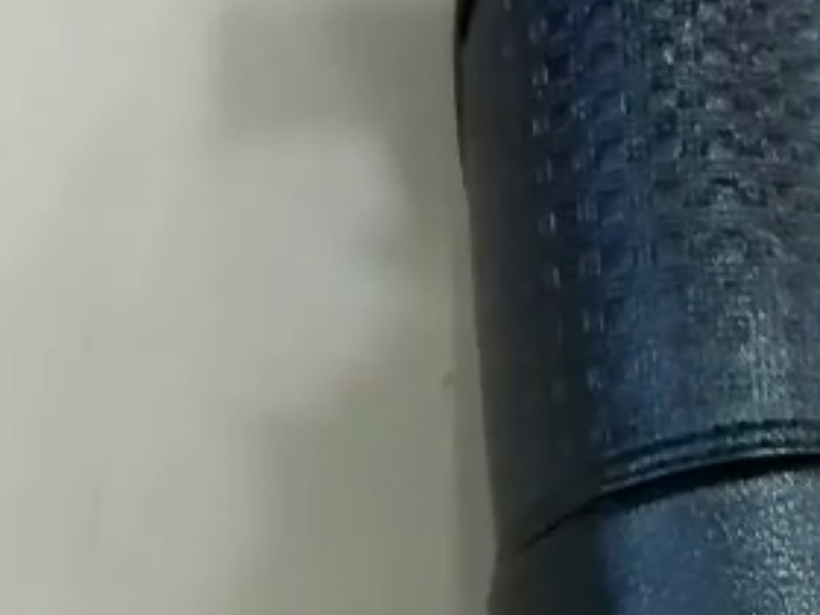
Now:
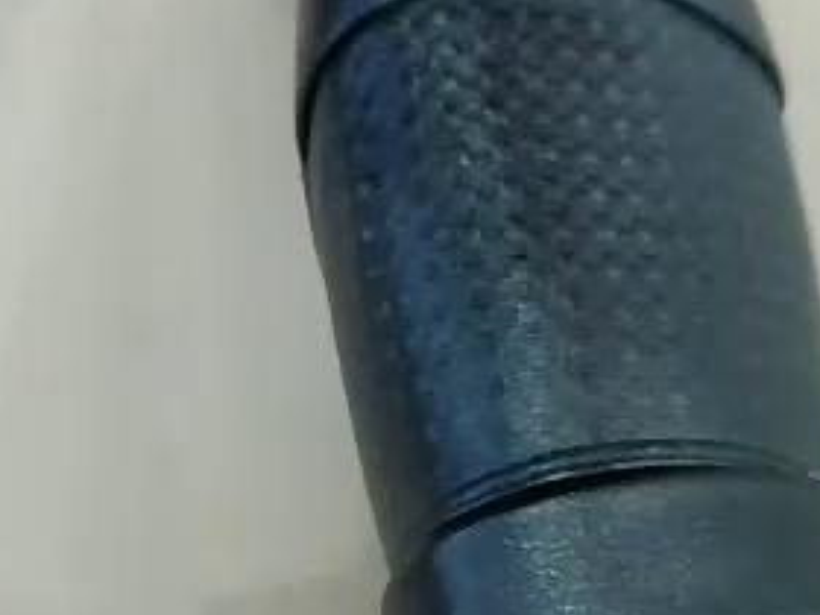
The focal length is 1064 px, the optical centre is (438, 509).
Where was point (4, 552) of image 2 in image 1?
out of view
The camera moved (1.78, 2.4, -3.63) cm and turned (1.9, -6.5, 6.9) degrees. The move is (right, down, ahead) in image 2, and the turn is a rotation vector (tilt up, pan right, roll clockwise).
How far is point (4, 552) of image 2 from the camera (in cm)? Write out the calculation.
Match in image 1: out of view, so can't triangulate
Depth by eye ≈ 22.6 cm
